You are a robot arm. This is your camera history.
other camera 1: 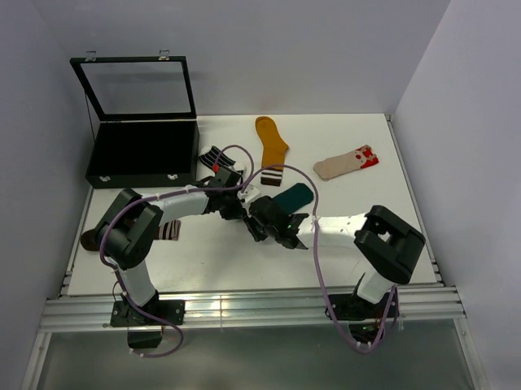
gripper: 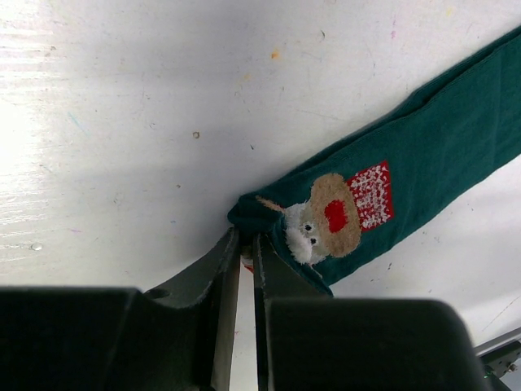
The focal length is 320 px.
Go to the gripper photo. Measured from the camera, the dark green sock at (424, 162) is 17cm away.
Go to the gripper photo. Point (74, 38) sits 10cm from the camera.
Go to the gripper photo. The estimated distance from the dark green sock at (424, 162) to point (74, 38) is 17cm.
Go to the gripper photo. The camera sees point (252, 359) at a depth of 21cm.
